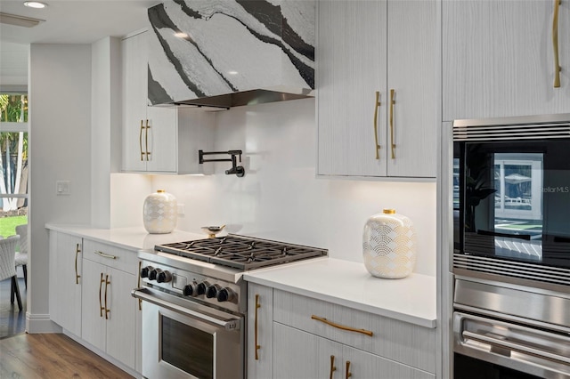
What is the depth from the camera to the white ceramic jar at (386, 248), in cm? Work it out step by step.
Opposite edges: (389, 208), (389, 279)
Actual size across the view ≈ 31.9 cm
Size in the image = 279 − 208 = 71 px
Focal length ≈ 510 px
Depth = focal length × actual size ÷ size in the image = 510 × 31.9 ÷ 71 = 229.1 cm
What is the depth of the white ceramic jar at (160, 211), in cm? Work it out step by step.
Opposite edges: (160, 189), (160, 234)
Actual size across the view ≈ 32.7 cm
Size in the image = 234 − 189 = 45 px
Depth = focal length × actual size ÷ size in the image = 510 × 32.7 ÷ 45 = 370.6 cm
